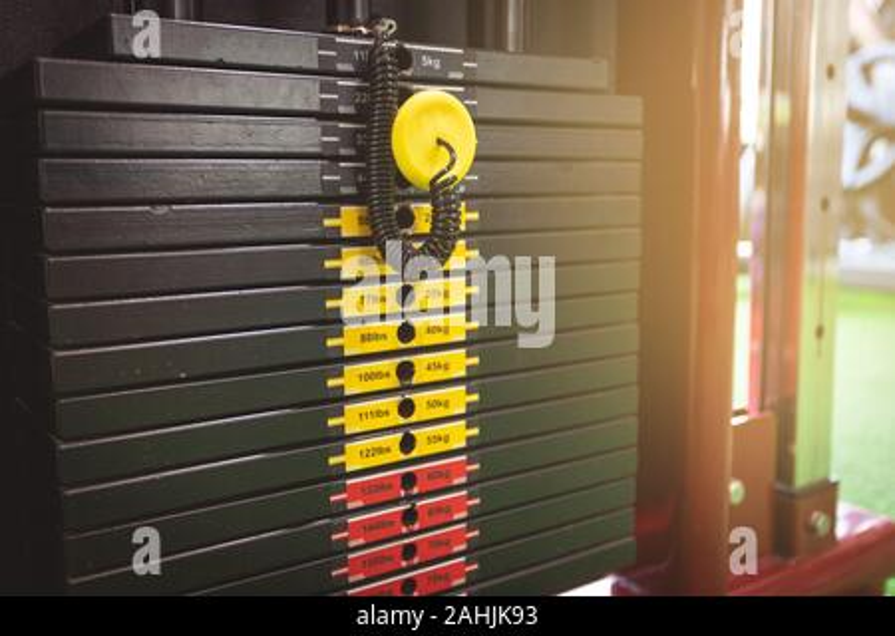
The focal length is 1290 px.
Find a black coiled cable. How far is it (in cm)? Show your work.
Position in the image: (386, 171)
Edge pixels: (374, 28), (424, 255)
Size in the image = √((424 − 374)² + (255 − 28)²) = 232 px
Real size ≈ 14.2 cm
Depth = focal length × real size ÷ size in the image = 1290 × 14.2 ÷ 232 = 79.0 cm
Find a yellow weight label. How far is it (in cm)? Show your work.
Position in the image: (402, 372)
Edge pixels: (327, 384), (478, 360)
Size in the image = √((478 − 327)² + (384 − 360)²) = 153 px
Real size ≈ 9.9 cm
Depth = focal length × real size ÷ size in the image = 1290 × 9.9 ÷ 153 = 83.5 cm
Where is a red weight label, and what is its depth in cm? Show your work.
Position in the image: (400, 479)
Edge pixels: (333, 499), (468, 468)
Size in the image = √((468 − 333)² + (499 − 468)²) = 139 px
Real size ≈ 9.1 cm
Depth = focal length × real size ÷ size in the image = 1290 × 9.1 ÷ 139 = 84.5 cm
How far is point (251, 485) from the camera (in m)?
0.796
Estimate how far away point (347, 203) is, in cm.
80.1
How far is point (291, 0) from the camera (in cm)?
96.6
